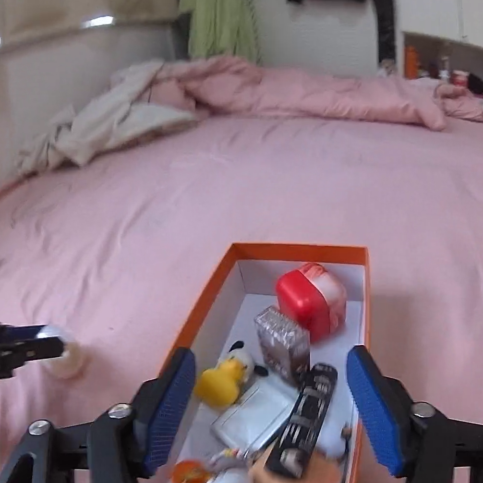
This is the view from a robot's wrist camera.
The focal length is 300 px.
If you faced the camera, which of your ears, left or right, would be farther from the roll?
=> Left
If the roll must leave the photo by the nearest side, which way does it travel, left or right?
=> Left
